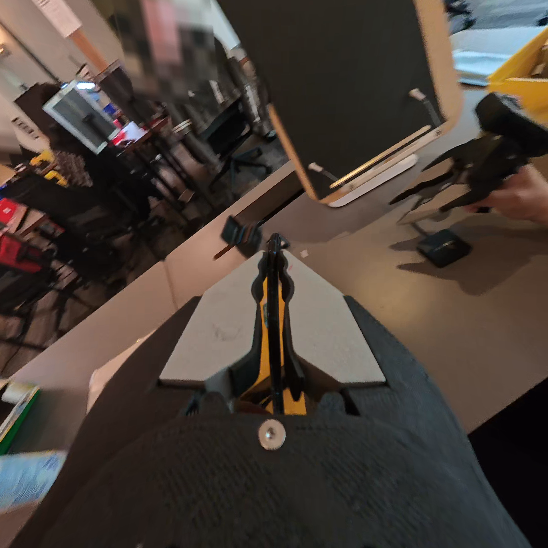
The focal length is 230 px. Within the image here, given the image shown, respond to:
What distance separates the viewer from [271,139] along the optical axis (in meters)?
2.467

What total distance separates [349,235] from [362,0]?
0.397 meters

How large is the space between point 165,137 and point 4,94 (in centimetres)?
498.9

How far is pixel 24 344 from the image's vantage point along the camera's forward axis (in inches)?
54.31

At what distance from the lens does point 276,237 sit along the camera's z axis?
14.8cm

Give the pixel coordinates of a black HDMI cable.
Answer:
[274, 326]

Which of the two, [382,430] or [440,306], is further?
[440,306]

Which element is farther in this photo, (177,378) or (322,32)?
(322,32)

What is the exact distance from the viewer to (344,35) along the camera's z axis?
40.0 cm

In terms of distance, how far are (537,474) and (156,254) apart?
7.978 feet

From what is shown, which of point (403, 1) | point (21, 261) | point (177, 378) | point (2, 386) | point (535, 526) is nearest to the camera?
point (177, 378)

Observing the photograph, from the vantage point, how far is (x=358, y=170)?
18.44 inches

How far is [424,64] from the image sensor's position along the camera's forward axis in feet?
1.378

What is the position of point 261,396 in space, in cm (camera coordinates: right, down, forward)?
(-2.2, 21.2, 40.0)

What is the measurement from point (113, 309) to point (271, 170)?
1.866 m

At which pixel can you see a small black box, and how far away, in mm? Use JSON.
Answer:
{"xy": [443, 247], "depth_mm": 412}

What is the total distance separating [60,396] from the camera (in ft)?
2.079

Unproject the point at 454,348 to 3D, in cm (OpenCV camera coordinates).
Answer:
(26.9, 11.2, 34.3)

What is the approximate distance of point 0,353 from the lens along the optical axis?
2.466 meters
